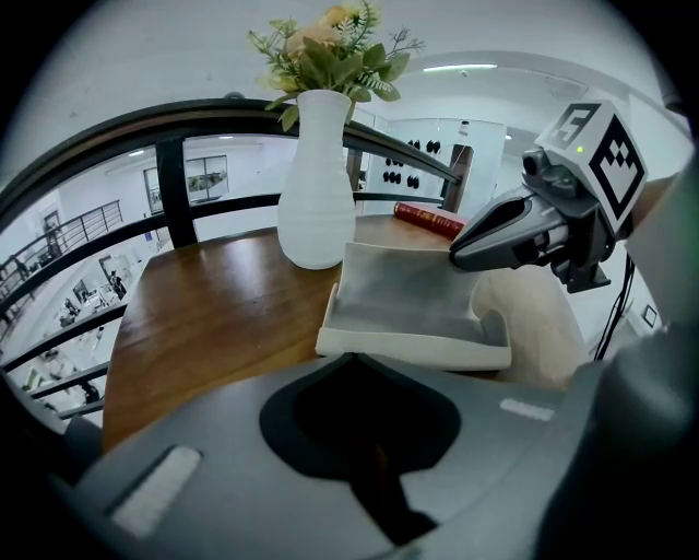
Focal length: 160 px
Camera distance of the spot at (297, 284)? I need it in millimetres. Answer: 185
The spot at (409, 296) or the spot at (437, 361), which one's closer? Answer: spot at (437, 361)
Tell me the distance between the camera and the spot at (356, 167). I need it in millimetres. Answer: 1969
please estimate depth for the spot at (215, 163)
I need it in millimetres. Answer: 3121
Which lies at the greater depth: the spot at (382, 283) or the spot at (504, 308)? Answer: spot at (504, 308)
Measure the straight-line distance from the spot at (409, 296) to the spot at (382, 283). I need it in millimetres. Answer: 29
